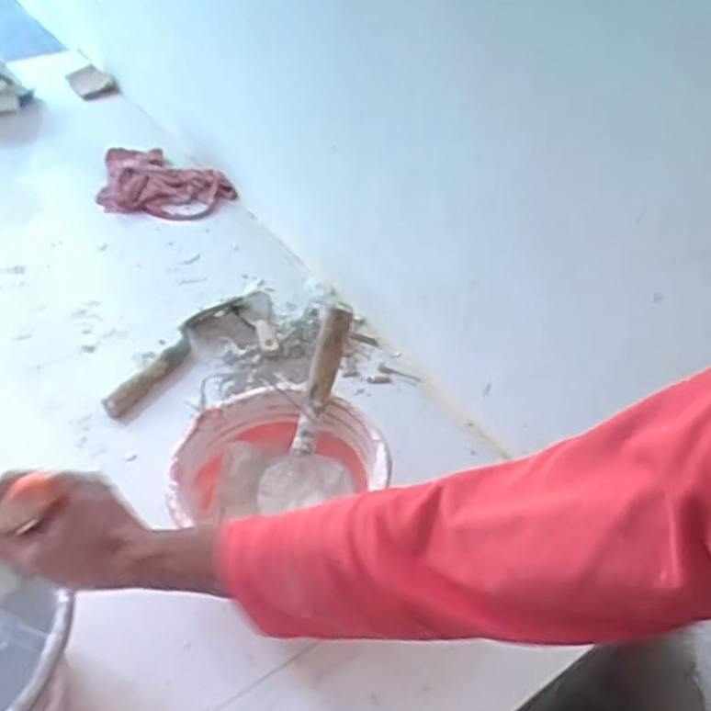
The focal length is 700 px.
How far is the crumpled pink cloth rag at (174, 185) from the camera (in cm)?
144.2
